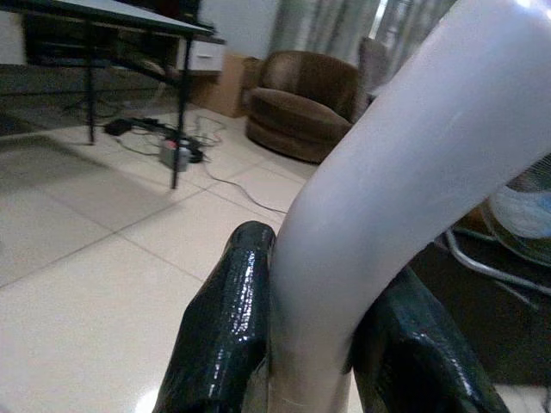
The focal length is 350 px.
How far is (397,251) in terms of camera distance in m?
0.061

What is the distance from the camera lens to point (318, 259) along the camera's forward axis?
6.2 cm

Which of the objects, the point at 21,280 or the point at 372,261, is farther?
the point at 21,280

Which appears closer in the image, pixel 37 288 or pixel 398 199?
pixel 398 199

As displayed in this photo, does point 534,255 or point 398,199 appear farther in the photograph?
point 534,255

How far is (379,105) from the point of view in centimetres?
6.4

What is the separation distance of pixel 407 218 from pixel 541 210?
0.980m

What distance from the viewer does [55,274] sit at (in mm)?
898

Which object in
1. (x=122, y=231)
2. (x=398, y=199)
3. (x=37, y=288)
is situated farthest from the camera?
(x=122, y=231)

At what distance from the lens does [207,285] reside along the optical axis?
66mm

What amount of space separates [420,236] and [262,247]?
0.103 ft

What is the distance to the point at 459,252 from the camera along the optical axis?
0.906 m

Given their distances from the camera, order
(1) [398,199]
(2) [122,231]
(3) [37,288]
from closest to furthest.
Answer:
1. (1) [398,199]
2. (3) [37,288]
3. (2) [122,231]

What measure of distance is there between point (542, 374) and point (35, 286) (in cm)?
131.4

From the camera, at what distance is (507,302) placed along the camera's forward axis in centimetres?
84.6

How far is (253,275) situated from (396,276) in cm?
2.7

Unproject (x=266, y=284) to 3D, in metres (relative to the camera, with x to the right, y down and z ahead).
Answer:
(-0.002, 0.016, 0.065)

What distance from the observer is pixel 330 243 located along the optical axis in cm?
6.1

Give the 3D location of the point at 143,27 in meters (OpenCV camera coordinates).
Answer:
(-0.377, -0.497, 0.988)

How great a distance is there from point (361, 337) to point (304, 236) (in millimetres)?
23

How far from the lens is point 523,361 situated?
2.860 feet

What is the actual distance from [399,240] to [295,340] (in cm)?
2.9

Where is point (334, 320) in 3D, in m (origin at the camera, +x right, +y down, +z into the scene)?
(0.011, 0.022, 0.065)
